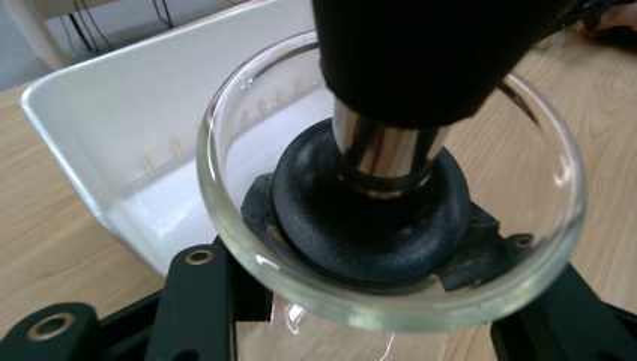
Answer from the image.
**Question:** is point (595, 110) nearer to camera compared to point (618, 206)
Return a boolean.
**Answer:** false

**Question:** Determine whether point (0, 143) is positioned at a distance of less than 21 cm from the camera. Return a boolean.
**Answer:** false

**Question:** How far apart, point to point, are point (612, 291) and point (618, 206), in cm? No need to be exact. Digits only.
**Answer:** 8

